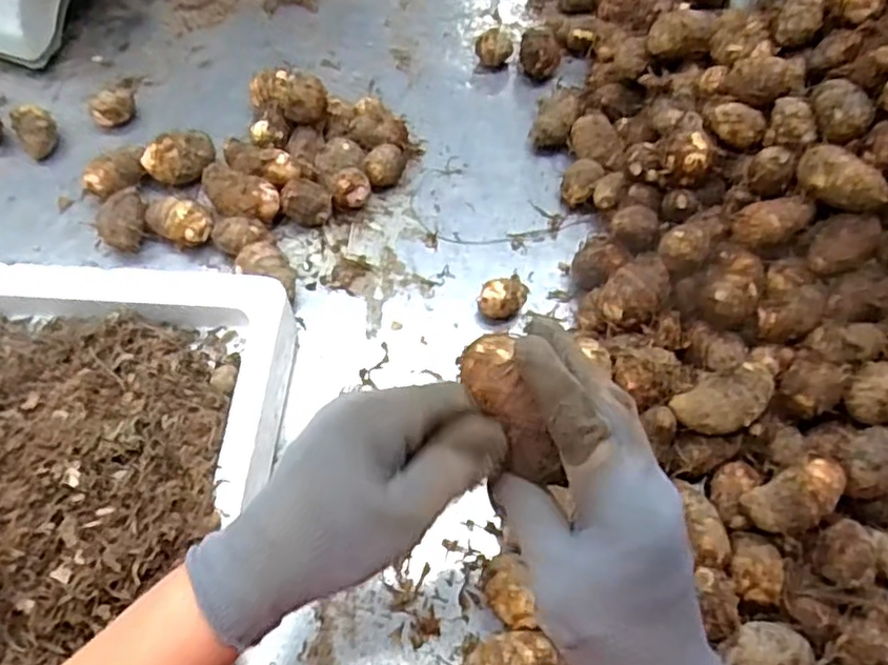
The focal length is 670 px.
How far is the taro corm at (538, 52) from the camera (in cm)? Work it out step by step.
Opposite edges: (539, 27), (539, 82)
True span ≈ 6.2 cm
Apparent span = 82 − 27 = 55 px
Depth = focal length × true span / apparent span = 670 × 6.2 / 55 = 75.5 cm
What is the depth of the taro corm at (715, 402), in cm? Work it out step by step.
Opposite edges: (678, 421), (773, 377)
True span ≈ 7.9 cm
Apparent span = √((773 − 678)² + (421 − 377)²) = 105 px
Depth = focal length × true span / apparent span = 670 × 7.9 / 105 = 50.4 cm
